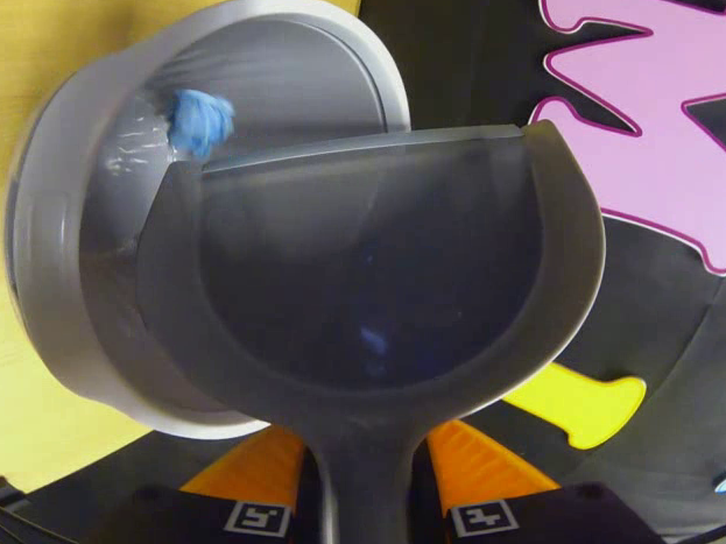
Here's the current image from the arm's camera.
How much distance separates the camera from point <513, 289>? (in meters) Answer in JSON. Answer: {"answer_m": 0.139}
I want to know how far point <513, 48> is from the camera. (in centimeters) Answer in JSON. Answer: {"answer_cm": 34.8}
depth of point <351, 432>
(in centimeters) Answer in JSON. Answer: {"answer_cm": 11.2}
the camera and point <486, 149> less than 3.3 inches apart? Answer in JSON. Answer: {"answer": false}
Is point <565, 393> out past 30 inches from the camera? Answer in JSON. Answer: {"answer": false}
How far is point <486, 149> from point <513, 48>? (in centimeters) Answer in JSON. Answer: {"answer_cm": 34.2}
